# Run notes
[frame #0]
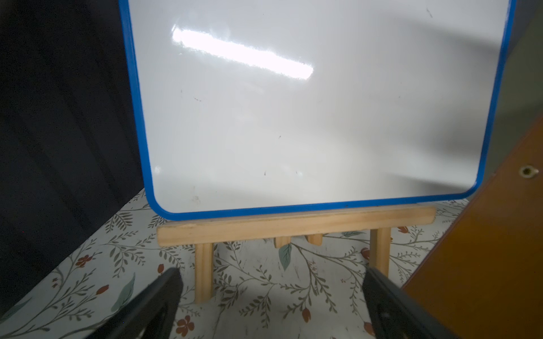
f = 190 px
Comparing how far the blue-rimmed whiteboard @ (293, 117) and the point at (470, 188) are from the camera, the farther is the point at (470, 188).
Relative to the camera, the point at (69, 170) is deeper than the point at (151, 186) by 10.2 centimeters.
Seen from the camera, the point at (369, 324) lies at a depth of 17.3 centimeters.
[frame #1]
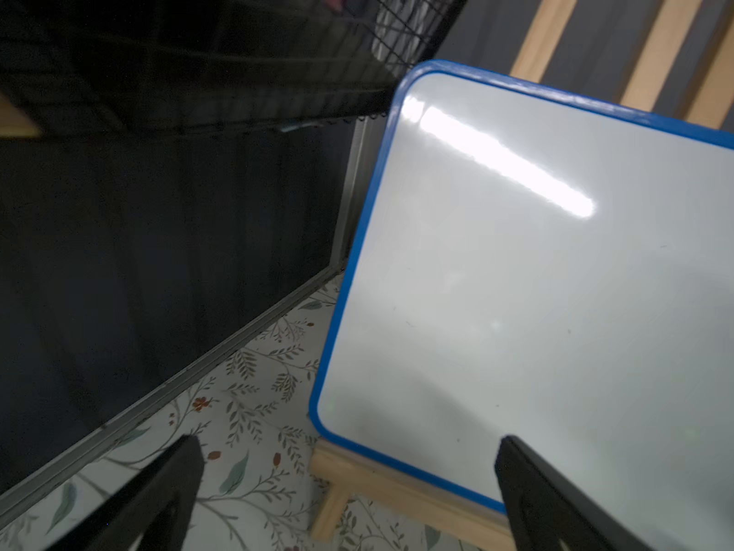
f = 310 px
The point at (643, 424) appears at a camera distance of 17.1 centimeters.
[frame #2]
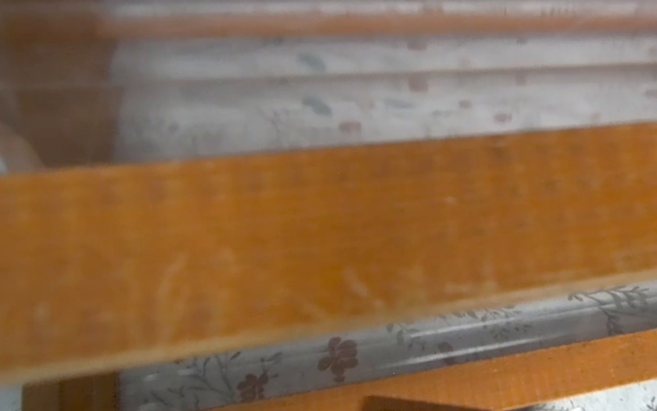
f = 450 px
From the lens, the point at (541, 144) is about 5.4 centimeters away.
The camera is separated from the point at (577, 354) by 17.6 centimeters.
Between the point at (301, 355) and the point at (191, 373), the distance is 4.5 centimeters.
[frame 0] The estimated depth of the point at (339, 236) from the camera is 24.7 centimeters.
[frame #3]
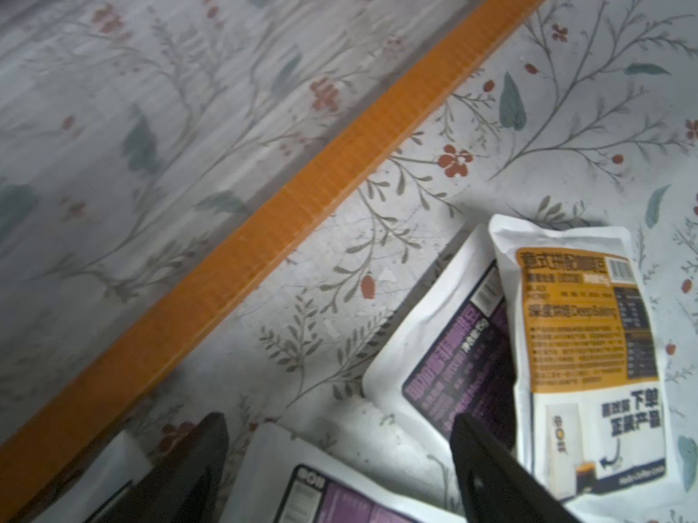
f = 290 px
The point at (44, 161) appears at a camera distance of 12.2 centimeters.
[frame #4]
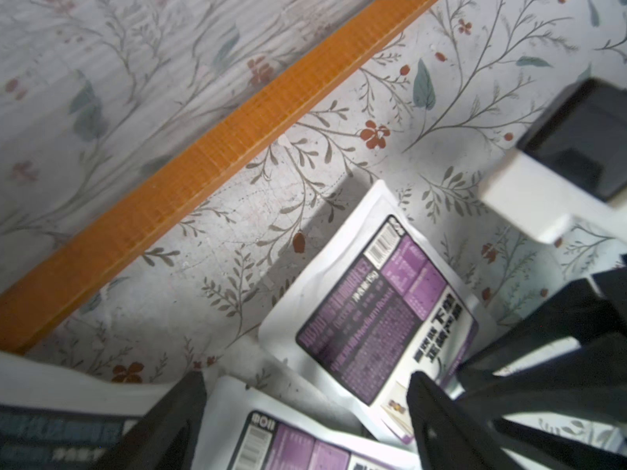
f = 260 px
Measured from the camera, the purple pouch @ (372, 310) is 14.3 centimeters away.
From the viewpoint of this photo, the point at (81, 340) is 11.8 centimeters away.
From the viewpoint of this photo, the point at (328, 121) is 15.8 centimeters away.
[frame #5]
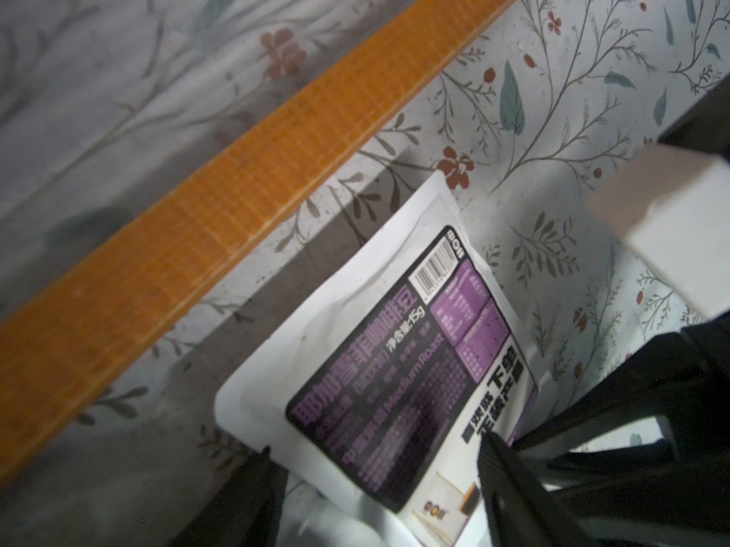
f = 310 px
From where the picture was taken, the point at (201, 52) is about 9.4 centimeters away.
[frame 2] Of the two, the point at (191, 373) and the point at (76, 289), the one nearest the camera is the point at (76, 289).
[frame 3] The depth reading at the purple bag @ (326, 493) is 11.7 centimeters.
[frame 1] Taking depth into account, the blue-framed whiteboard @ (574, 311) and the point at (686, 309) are 4.7 centimeters apart.
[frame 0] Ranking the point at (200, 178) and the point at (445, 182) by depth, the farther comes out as the point at (445, 182).
